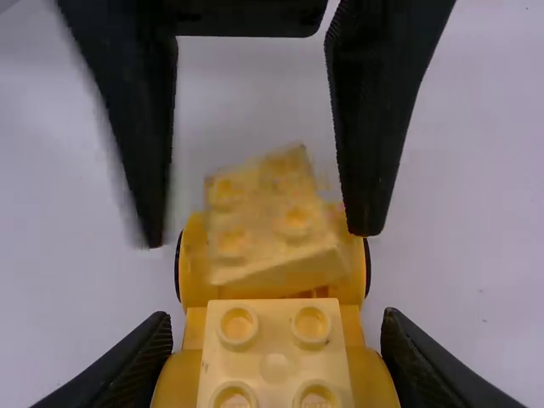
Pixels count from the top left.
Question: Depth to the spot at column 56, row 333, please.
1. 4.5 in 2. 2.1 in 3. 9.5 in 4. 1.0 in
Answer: 1.

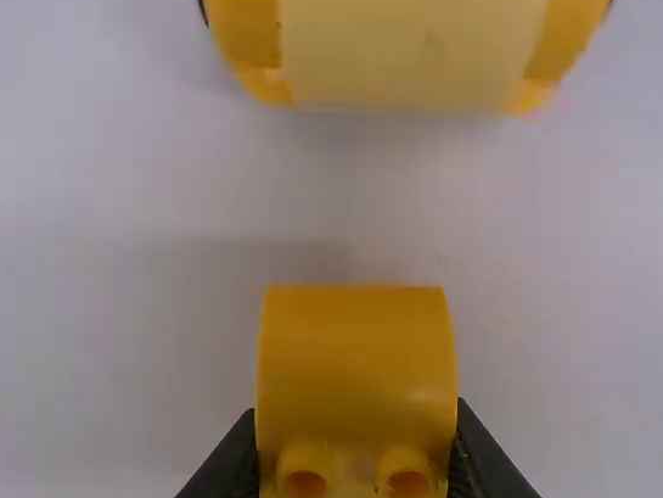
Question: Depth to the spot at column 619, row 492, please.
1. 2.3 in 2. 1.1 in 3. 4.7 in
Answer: 3.

